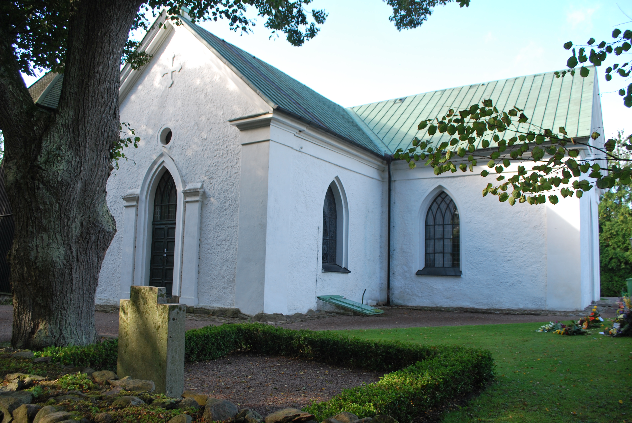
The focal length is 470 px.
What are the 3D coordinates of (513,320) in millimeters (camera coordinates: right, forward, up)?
(5165, 12331, -2845)

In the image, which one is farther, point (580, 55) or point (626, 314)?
point (626, 314)

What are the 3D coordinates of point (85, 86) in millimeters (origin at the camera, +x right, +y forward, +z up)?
(-3113, 6317, 1686)

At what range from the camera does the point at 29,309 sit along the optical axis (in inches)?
239

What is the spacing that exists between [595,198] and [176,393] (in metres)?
18.9

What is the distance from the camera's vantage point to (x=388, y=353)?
638cm

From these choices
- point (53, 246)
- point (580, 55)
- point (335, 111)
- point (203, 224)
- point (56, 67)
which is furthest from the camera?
point (335, 111)

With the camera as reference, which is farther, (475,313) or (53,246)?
(475,313)

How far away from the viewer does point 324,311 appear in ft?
41.9

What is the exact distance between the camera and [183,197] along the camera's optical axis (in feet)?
42.4

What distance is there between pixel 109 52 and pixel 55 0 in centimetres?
247

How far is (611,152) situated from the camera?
470cm

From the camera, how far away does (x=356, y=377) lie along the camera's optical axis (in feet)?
20.2

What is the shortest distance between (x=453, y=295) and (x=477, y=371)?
10.2m

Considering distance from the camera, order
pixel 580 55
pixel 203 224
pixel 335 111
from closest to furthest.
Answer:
pixel 580 55, pixel 203 224, pixel 335 111

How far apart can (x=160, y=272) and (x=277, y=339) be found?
7165mm

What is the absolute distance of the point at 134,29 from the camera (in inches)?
387

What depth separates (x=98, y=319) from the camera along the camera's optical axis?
1145 centimetres

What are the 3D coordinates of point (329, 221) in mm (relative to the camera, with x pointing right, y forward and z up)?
(415, 14268, -311)

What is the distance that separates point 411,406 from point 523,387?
1.86 m

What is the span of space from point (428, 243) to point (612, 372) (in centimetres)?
1048

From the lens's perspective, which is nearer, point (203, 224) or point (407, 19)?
point (407, 19)

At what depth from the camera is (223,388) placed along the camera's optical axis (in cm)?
551
